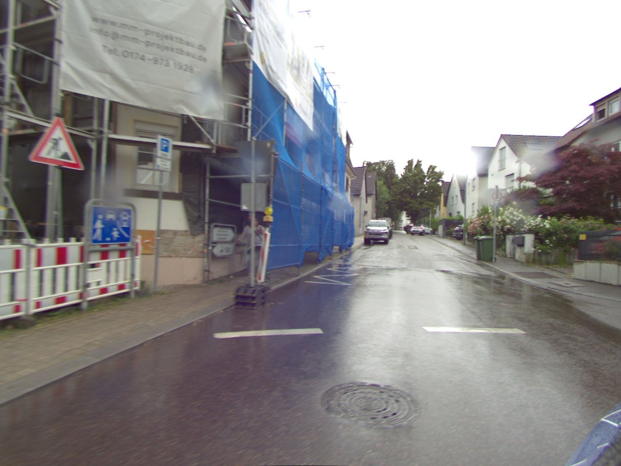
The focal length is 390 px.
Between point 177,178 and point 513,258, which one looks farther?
point 513,258

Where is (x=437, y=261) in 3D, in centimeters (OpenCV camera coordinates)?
(514, 112, 1578)

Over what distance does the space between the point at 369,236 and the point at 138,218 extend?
72.5 feet

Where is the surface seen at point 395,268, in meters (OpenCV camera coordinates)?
(2.81, 1.14, 12.81)

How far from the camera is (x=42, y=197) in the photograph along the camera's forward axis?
8618 mm

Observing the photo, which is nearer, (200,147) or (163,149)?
(163,149)

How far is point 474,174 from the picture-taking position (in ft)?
154

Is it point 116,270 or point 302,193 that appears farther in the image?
point 302,193

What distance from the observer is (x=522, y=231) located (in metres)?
16.6

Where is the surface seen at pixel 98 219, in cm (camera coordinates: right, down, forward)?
(-339, -20, 607)

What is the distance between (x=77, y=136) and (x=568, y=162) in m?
21.0

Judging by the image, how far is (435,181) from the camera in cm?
6522

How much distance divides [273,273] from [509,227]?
13.1 meters

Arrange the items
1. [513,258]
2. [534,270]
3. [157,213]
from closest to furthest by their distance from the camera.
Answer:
[157,213] → [534,270] → [513,258]

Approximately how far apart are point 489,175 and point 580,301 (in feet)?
126

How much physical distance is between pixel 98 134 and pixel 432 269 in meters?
10.5

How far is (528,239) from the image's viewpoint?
52.2ft

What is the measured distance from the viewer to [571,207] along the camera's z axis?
17840mm

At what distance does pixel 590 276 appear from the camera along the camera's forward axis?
10984 mm

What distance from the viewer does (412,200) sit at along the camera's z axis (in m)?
62.7

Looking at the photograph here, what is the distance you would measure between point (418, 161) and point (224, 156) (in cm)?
6437

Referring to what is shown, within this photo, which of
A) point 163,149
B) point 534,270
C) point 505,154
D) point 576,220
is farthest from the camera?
point 505,154

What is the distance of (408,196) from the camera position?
63281mm
